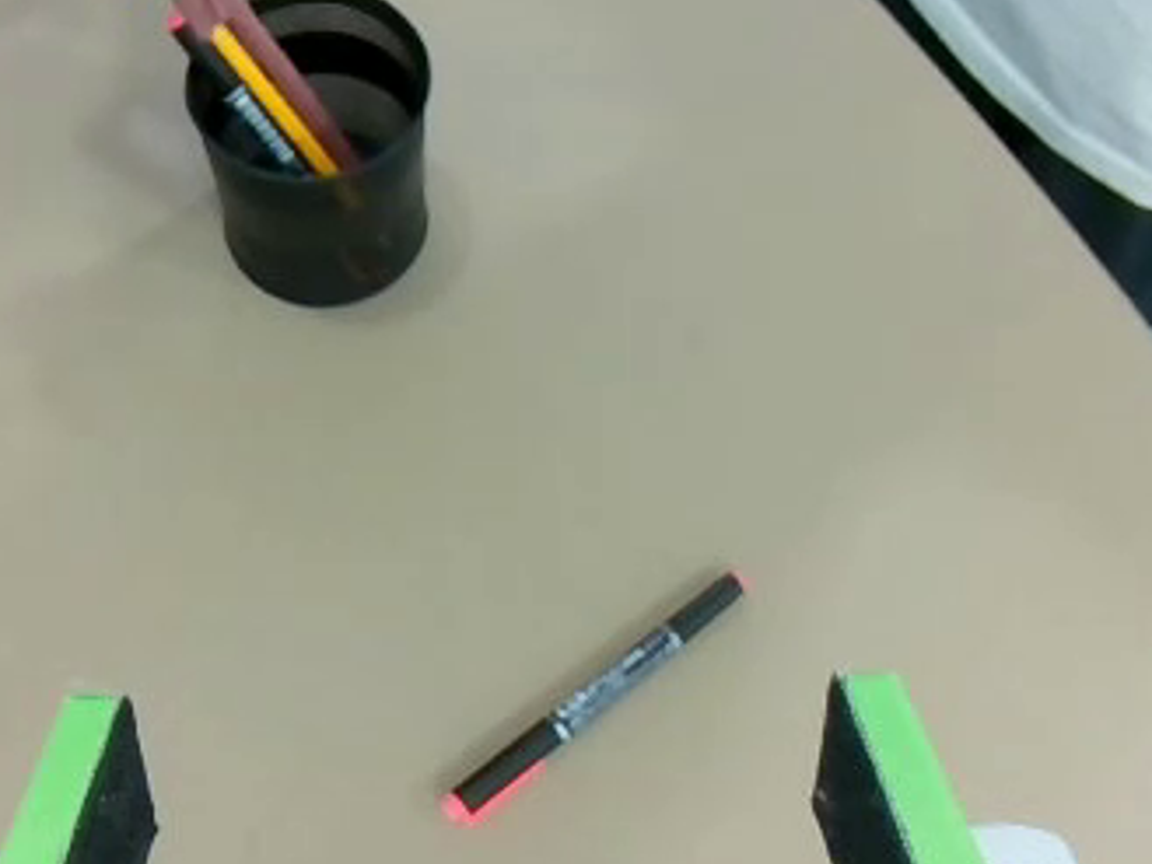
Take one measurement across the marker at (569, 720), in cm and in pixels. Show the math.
True size ≈ 13.2 cm
Endpoints: (451, 814), (742, 584)
Size in pixels = sqrt((742 - 451)^2 + (814 - 584)^2) = 371 px
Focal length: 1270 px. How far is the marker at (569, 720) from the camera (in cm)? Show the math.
Depth = focal length * true size / size in pixels = 1270 * 13.2 / 371 = 45.2 cm
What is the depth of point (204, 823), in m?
0.416
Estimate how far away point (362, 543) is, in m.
0.457
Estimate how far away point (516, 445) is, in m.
0.473
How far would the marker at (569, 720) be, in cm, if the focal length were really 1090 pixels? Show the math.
Depth = focal length * true size / size in pixels = 1090 * 13.2 / 371 = 38.8 cm
